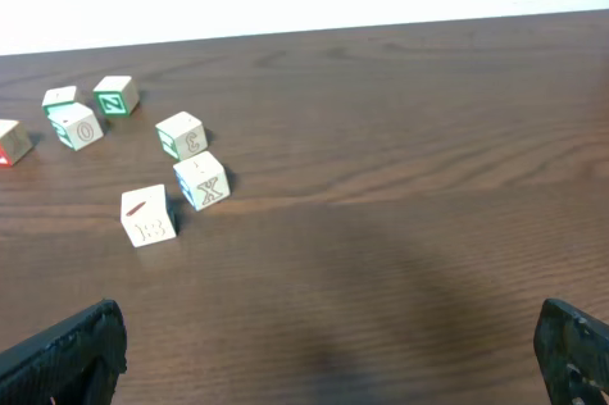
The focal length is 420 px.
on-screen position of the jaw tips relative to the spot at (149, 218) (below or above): below
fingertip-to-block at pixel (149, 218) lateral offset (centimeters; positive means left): +12.2
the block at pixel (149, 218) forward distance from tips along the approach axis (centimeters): 18.1
